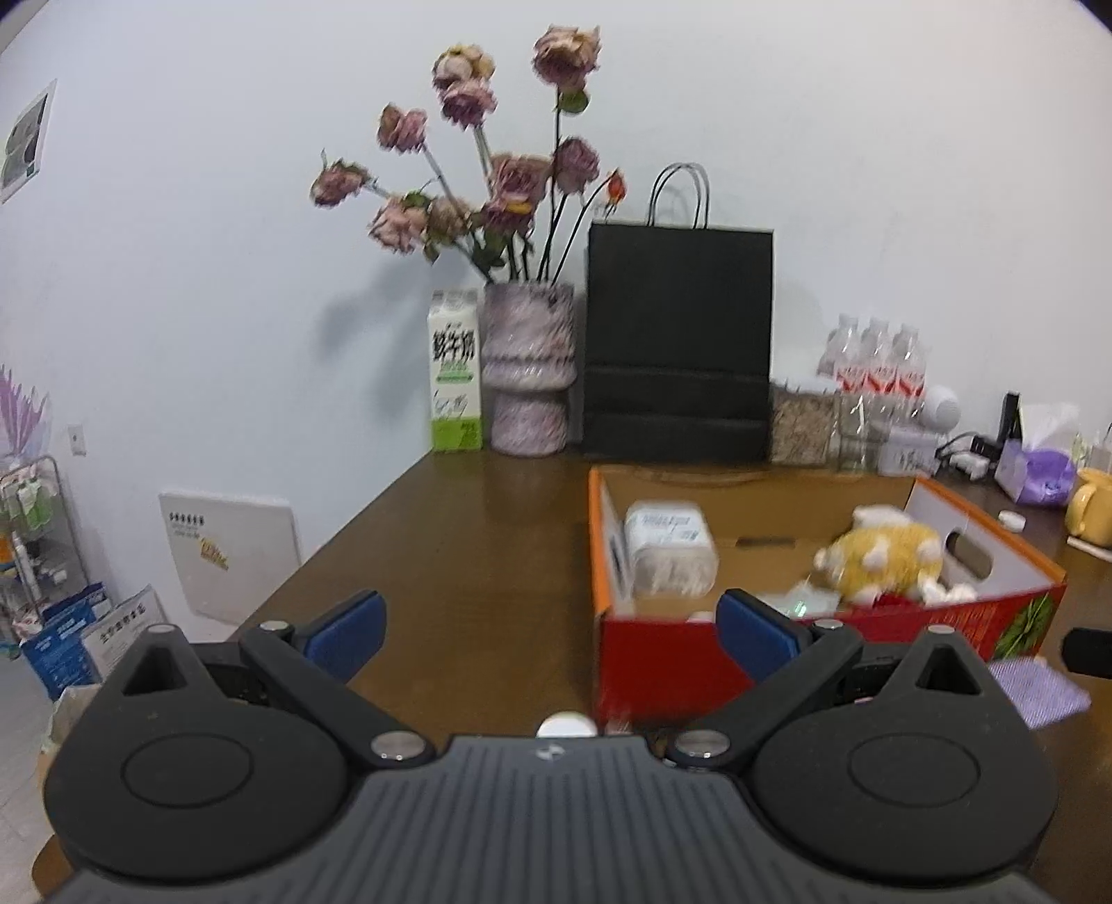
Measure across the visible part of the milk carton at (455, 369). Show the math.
True size ~ 7.1 cm
Opposite edges: (429, 371), (478, 369)
Apparent size = sqrt((478 - 429)**2 + (371 - 369)**2) = 49 px
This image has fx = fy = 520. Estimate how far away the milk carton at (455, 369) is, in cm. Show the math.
Distance = focal length * true size / apparent size = 520 * 7.1 / 49 = 75.3 cm
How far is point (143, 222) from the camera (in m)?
0.798
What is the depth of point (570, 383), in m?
0.709
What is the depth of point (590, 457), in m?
0.713
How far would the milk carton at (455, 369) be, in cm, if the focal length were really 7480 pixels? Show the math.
Distance = focal length * true size / apparent size = 7480 * 7.1 / 49 = 1083.8 cm
